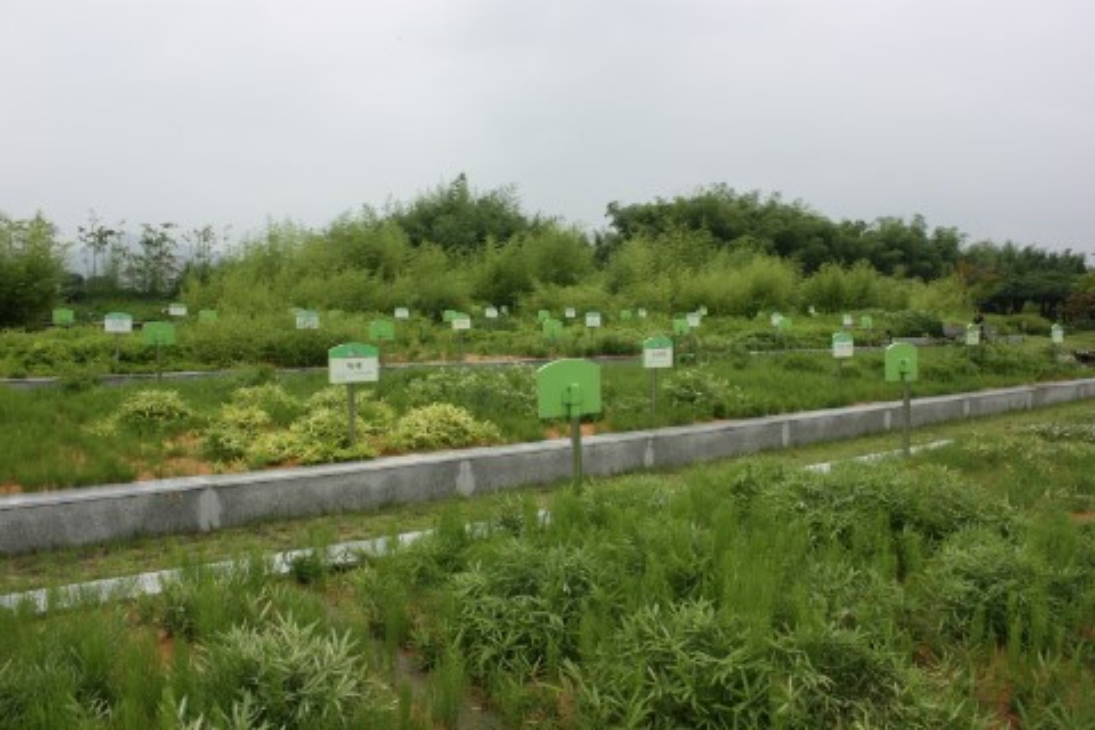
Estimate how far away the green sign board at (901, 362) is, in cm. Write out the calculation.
Edge pixels: (901, 341), (901, 382)
Physical size ≈ 30.4 cm
Apparent size = 382 - 341 = 41 px
Focal length ≈ 840 px
Distance = focal length · physical size / apparent size = 840 · 30.4 / 41 = 622.8 cm
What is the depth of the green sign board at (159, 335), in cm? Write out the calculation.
Edge pixels: (142, 333), (176, 333)
Physical size ≈ 35.5 cm
Apparent size = 176 - 142 = 34 px
Distance = focal length · physical size / apparent size = 840 · 35.5 / 34 = 877.1 cm
